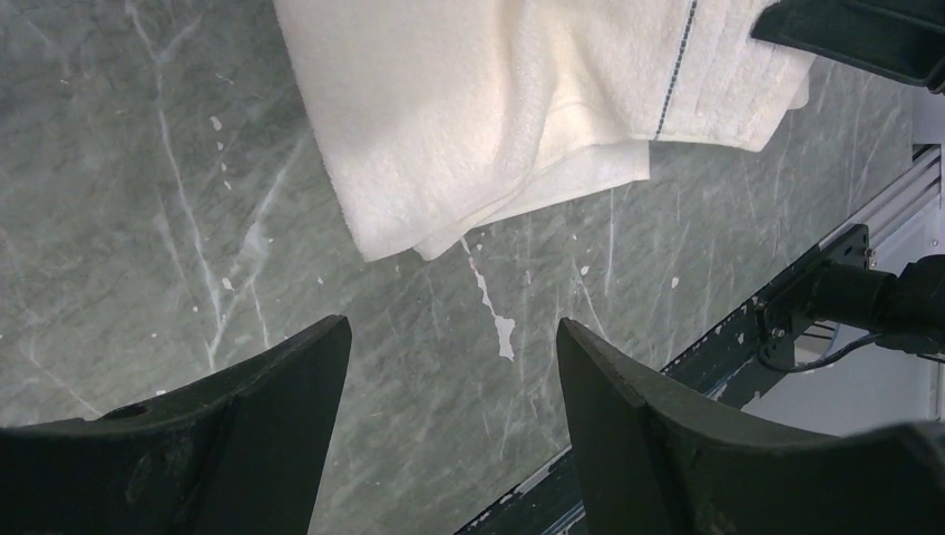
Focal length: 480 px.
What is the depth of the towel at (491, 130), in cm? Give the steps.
Actual size ≈ 25.7 cm
Edges: (313, 130), (773, 130)
Size in the image = 773 − 313 = 460 px
Distance = focal length × actual size / size in the image = 480 × 25.7 / 460 = 26.8 cm
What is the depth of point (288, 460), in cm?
10.0
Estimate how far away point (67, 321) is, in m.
0.23
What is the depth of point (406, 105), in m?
0.26
